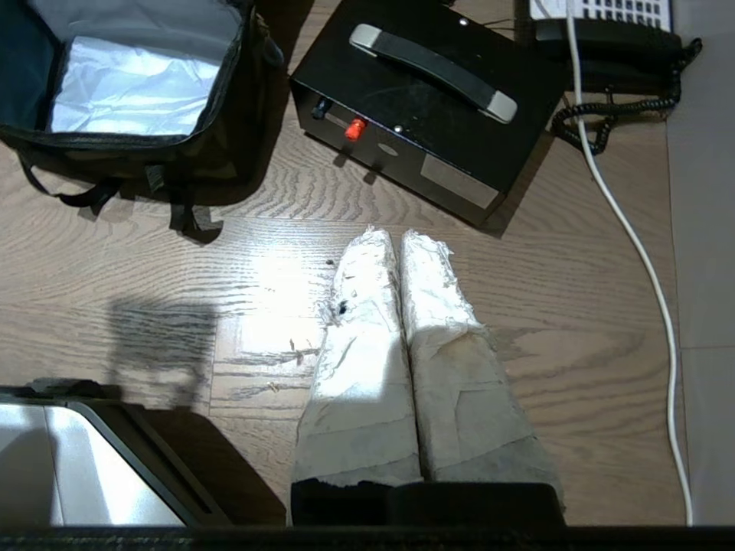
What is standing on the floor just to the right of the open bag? A black box with a carrying handle and red and black terminals is to the right of the bag.
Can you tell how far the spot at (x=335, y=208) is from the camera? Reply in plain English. Looks like 68.2 centimeters.
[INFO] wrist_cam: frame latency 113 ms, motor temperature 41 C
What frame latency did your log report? 113 ms
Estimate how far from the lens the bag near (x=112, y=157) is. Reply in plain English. About 54.0 centimeters.
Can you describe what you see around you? I'm looking down at a wood-patterned floor, with two gripper fingers wrapped in worn white material reaching into view. Ahead are an open dark bag with a silvery lining, a black metal box with a handle, and a black corded phone. A silver and black object sits at the lower left, and a white cable runs down the right side.
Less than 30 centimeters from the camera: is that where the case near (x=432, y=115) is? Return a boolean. false
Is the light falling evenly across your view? No, there is a bright glare on the floor near the middle, and several objects cast dark shadows.
